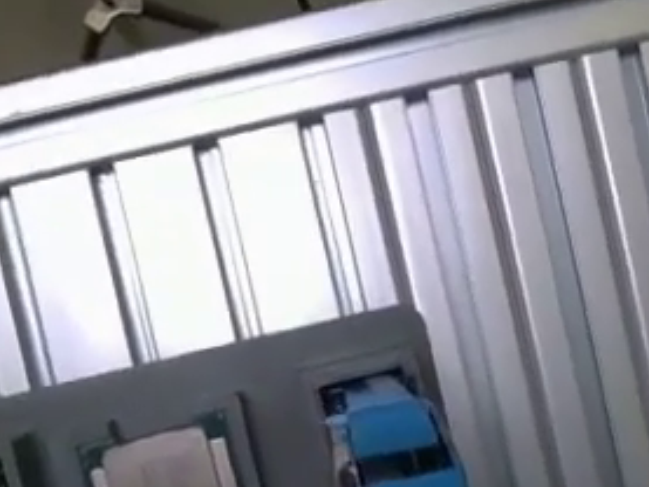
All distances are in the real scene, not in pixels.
> Determine the distance from the spot at pixel (90, 485) to the spot at pixel (263, 394).
about 7.0 cm
> Find the depth of the spot at pixel (90, 485).
about 31.9 cm
> Depth to the spot at pixel (408, 78), please.
about 34.7 cm
> How far away does the spot at pixel (549, 396) sit from the point where this was shot?
about 33.8 cm
> Camera distance of the spot at pixel (472, 312)?
about 34.0 cm
> What's the distance from my viewpoint to the spot at pixel (263, 394)?
about 32.6 cm
> Give the depth of the spot at pixel (38, 441) relative to the camera.
about 32.3 cm
> depth from camera for the spot at pixel (308, 73)
about 34.8 cm
